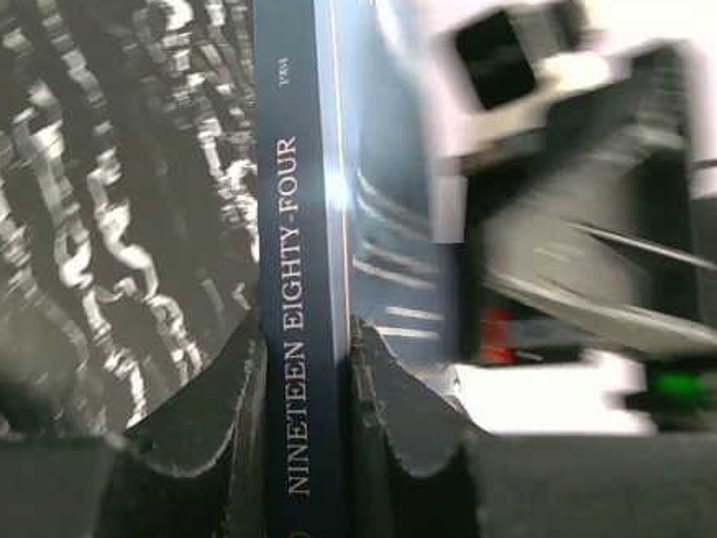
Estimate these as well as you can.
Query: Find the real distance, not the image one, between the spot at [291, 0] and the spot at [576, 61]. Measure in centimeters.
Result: 18.4 centimeters
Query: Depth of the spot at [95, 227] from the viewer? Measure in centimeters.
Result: 38.3 centimeters
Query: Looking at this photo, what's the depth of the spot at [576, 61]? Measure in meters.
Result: 0.271 meters
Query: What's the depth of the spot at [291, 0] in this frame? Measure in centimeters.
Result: 12.4 centimeters
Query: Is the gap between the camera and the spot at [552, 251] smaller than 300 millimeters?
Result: yes
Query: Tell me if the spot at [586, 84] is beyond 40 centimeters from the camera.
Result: no
